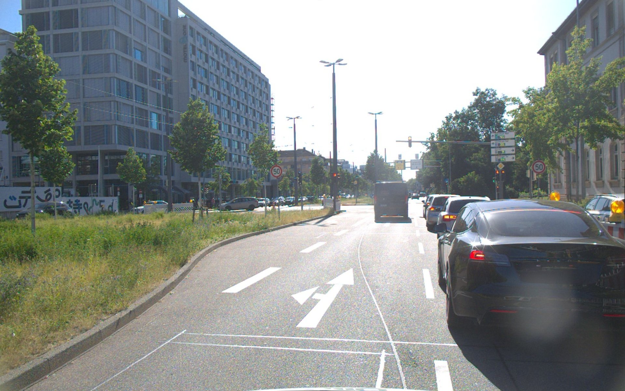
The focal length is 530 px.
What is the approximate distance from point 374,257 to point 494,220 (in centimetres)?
694

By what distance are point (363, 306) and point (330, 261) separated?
15.8ft

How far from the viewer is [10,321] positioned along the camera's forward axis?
607cm

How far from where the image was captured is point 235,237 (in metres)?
17.6

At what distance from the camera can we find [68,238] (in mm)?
11707

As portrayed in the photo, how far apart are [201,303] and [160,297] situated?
646 mm

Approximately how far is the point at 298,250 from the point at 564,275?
984 cm

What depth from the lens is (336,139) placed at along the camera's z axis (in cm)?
4518

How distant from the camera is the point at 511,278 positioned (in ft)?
16.6

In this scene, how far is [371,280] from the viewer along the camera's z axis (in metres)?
9.39

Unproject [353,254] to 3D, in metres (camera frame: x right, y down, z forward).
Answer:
(0.90, 1.50, 13.40)

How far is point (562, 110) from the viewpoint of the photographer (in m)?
22.3

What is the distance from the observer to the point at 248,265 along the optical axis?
11468 millimetres

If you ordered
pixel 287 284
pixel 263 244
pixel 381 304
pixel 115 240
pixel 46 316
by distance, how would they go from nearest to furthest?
pixel 46 316 < pixel 381 304 < pixel 287 284 < pixel 115 240 < pixel 263 244

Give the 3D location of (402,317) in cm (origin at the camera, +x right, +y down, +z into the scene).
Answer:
(107, 151, 663)

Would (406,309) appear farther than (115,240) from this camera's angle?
No

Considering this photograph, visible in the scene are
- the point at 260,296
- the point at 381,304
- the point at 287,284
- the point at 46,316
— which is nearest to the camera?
the point at 46,316

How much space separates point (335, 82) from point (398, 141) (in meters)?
7.41

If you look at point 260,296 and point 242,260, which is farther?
point 242,260

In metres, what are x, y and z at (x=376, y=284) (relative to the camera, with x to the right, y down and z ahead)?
(1.01, 1.51, 9.08)

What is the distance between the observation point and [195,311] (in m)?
7.02

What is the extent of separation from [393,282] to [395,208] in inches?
889

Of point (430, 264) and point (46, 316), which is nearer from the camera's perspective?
point (46, 316)
